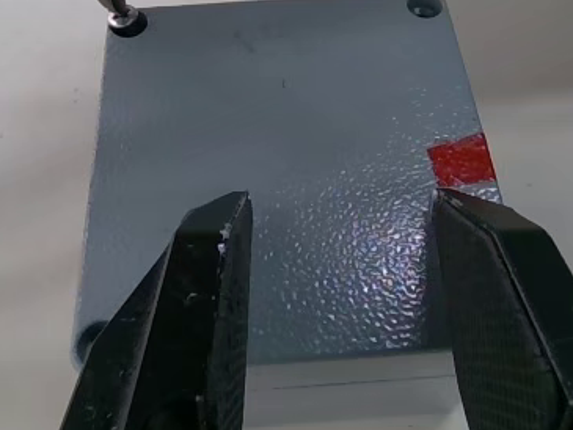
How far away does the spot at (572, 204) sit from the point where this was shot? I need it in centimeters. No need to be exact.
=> About 16 centimeters.
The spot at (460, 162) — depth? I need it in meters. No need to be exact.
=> Looks like 0.11 meters.
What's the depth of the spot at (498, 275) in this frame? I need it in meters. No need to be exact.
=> The depth is 0.07 meters.
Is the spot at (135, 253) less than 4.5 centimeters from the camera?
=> no
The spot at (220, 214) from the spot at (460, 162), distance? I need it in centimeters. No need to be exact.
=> About 5 centimeters, straight-line.
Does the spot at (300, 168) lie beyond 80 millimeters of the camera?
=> yes
